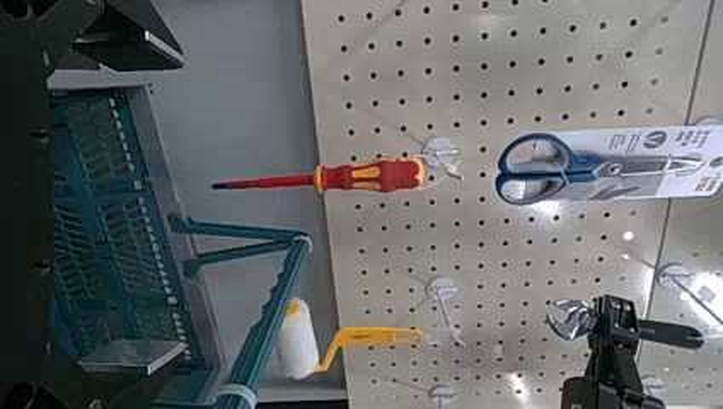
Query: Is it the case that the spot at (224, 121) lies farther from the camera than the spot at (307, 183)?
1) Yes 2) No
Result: 1
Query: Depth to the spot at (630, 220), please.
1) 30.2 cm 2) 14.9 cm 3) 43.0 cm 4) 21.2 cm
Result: 3
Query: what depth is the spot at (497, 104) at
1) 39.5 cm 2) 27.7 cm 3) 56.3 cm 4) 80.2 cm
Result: 1
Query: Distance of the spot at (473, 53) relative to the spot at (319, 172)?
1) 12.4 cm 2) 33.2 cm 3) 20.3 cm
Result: 3
